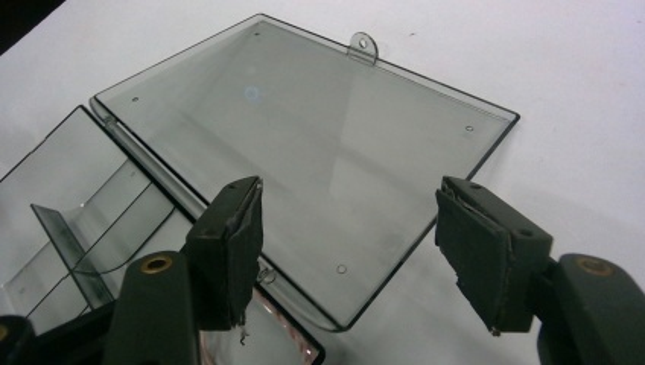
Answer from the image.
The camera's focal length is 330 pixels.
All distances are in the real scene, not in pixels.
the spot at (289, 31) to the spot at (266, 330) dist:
0.184 m
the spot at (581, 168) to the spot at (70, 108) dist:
0.331 m
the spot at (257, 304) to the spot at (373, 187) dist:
0.075 m
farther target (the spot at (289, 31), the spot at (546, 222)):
the spot at (289, 31)
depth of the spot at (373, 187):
0.158 m
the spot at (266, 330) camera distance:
0.143 m
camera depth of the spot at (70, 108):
0.256 m
